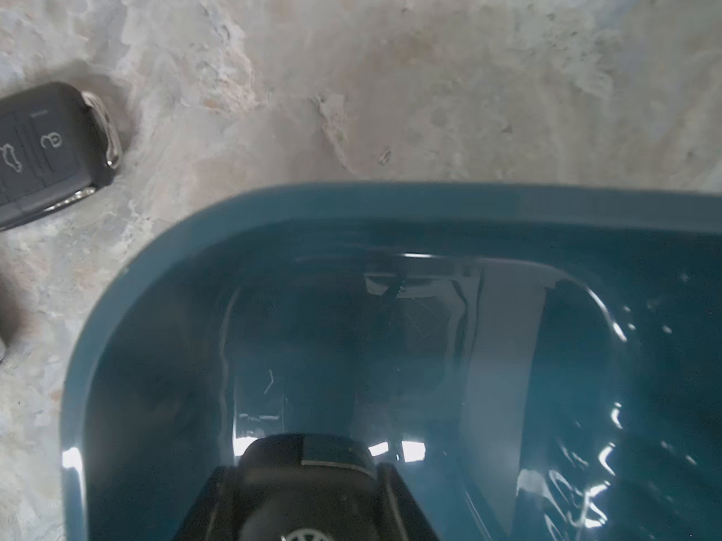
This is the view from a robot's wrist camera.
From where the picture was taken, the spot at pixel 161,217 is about 126 mm away.
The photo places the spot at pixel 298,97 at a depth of 124 mm.
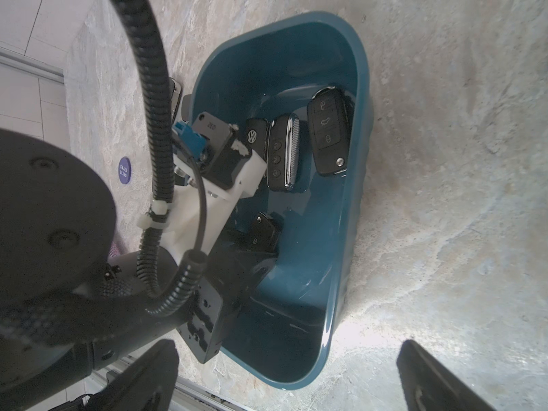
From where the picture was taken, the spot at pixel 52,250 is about 78 mm away.
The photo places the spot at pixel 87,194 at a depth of 94 mm.
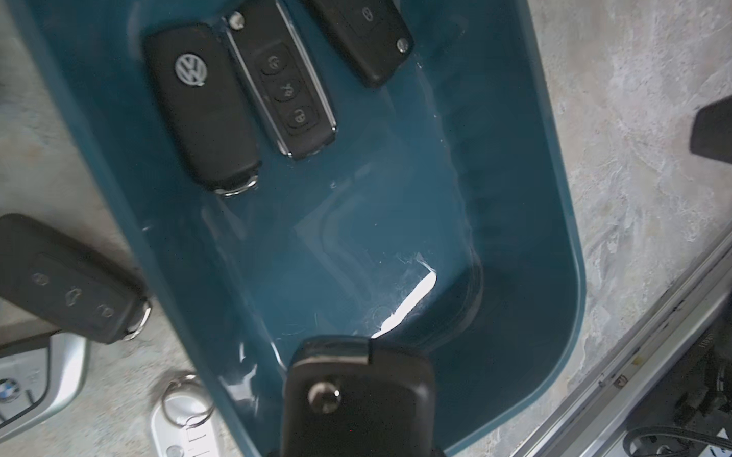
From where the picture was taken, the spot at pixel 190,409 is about 165 mm away.
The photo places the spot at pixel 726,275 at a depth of 280 mm.
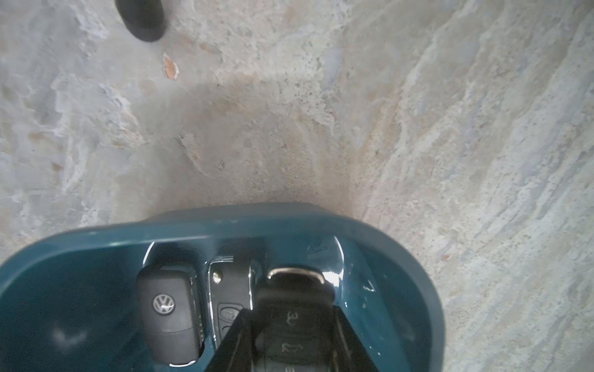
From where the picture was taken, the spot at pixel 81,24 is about 110 mm away.
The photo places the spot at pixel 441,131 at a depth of 126 mm.
